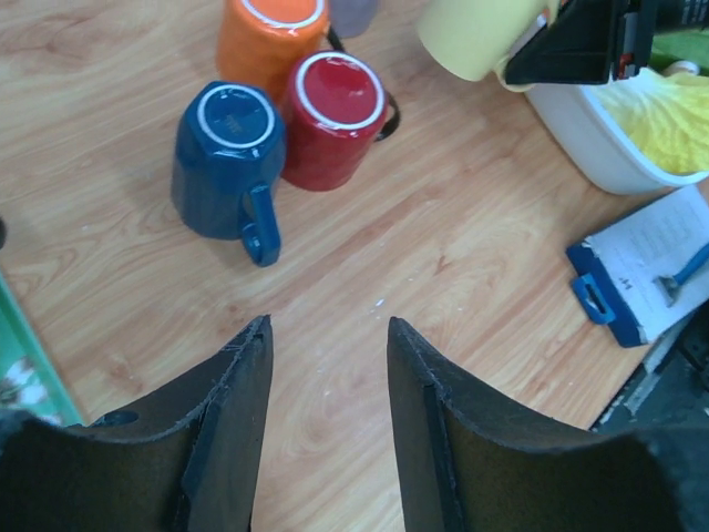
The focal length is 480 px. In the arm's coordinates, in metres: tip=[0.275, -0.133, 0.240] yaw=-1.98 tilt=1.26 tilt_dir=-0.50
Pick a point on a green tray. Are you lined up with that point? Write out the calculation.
Green tray: at (26, 387)
Where the gripper would land if it went straight down: (248, 397)
Error right in the image ~ -0.148 m
Error up in the image ~ 0.000 m
Image right, in the arm's axes = (cos(yaw), sin(yaw)) = (cos(-1.98), sin(-1.98)) = (-0.398, -0.917)
Image up, in the arm's axes = (-sin(yaw), cos(yaw)) = (0.917, -0.398)
Move = error right * image right + error up * image up = -0.148 * (-0.398, -0.917) + 0.000 * (0.917, -0.398) = (0.059, 0.136) m
Target = tip + move = (0.275, -0.133) + (0.059, 0.136) = (0.334, 0.003) m
Length of the move = sqrt(0.059**2 + 0.136**2) = 0.148 m
Lined up (within 0.02 m)? 0.148 >= 0.02, so no
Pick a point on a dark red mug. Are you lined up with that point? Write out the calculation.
Dark red mug: at (336, 102)
Where the gripper would land if it went straight down: (248, 397)
Error right in the image ~ 0.043 m
Error up in the image ~ 0.209 m
Image right, in the arm's axes = (cos(yaw), sin(yaw)) = (cos(-1.98), sin(-1.98)) = (-0.398, -0.917)
Image up, in the arm's axes = (-sin(yaw), cos(yaw)) = (0.917, -0.398)
Move = error right * image right + error up * image up = 0.043 * (-0.398, -0.917) + 0.209 * (0.917, -0.398) = (0.175, -0.123) m
Target = tip + move = (0.275, -0.133) + (0.175, -0.123) = (0.450, -0.256) m
Length of the move = sqrt(0.175**2 + (-0.123)**2) = 0.214 m
Lined up (within 0.02 m)? 0.214 >= 0.02, so no
